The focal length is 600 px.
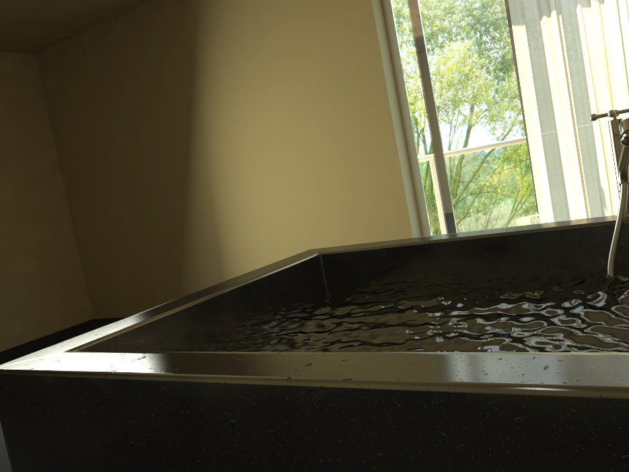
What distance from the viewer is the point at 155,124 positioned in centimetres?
509

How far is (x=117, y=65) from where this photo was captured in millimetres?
5208

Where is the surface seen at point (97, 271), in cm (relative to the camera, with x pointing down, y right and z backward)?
(34, -213, -584)

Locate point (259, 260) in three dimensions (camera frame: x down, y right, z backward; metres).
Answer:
(0.19, -0.44, -4.76)

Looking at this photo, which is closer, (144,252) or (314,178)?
(314,178)

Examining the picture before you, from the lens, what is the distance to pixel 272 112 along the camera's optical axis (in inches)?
175

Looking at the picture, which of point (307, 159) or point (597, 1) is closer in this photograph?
point (597, 1)

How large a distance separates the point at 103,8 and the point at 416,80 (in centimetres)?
269

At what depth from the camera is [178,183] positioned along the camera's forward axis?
507 cm

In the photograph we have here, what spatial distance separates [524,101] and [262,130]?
6.31 ft

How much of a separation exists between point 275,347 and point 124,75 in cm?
452

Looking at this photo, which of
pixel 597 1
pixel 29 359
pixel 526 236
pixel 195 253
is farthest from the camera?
pixel 195 253

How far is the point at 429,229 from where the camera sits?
163 inches

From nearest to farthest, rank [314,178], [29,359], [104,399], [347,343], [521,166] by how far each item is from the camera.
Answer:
[104,399], [29,359], [347,343], [521,166], [314,178]

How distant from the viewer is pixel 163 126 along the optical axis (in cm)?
505

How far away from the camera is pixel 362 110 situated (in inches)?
160

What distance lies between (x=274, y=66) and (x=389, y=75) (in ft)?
2.94

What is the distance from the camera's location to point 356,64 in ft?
13.2

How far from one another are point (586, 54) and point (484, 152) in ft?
2.75

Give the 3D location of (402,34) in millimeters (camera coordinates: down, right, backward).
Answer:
(-1351, 592, -3999)

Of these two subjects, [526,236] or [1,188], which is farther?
[1,188]

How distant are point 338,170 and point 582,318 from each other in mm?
3239

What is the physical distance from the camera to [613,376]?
0.53 m
